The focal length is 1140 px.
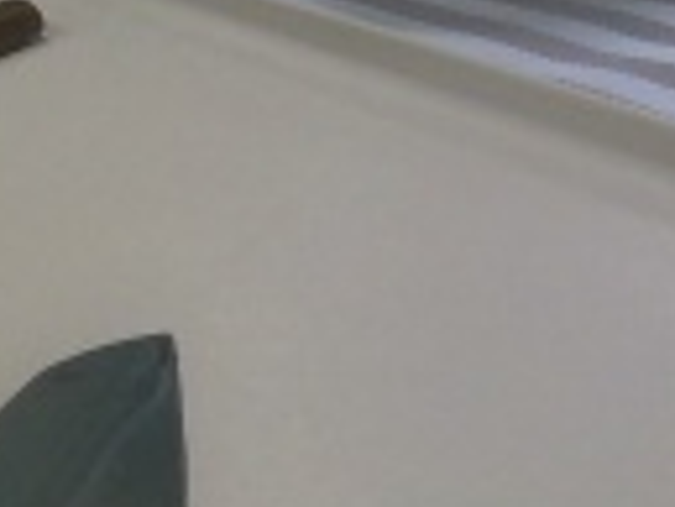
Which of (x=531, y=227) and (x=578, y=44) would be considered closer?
(x=531, y=227)

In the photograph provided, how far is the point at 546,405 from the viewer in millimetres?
198

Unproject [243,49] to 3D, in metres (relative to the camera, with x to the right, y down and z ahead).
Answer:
(-0.026, -0.060, 0.347)

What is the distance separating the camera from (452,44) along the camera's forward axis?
13.16 inches

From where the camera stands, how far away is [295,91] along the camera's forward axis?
1.045 feet

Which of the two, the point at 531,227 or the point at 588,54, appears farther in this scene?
the point at 588,54

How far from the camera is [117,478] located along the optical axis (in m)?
0.080

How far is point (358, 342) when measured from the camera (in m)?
0.224

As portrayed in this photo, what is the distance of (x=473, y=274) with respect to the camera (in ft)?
0.770

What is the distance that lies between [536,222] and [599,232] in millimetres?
15

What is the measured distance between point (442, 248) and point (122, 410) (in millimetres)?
164

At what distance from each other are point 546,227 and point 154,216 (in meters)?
0.094

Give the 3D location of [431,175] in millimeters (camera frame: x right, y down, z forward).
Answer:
(23, -18, 270)

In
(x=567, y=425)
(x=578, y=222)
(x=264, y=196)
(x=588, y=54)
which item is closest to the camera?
(x=567, y=425)

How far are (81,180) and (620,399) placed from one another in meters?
0.160

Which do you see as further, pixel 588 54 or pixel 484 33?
pixel 484 33

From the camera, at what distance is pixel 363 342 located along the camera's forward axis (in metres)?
0.223

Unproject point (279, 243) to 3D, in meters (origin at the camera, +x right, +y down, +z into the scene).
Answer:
(-0.012, -0.002, 0.258)

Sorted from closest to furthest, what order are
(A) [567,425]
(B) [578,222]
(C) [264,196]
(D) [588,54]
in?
(A) [567,425]
(B) [578,222]
(C) [264,196]
(D) [588,54]

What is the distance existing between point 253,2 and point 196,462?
0.187m

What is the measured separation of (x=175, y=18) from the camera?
1.232 feet

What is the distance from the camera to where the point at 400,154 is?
0.280 metres

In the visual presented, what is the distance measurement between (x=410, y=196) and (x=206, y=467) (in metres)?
0.090
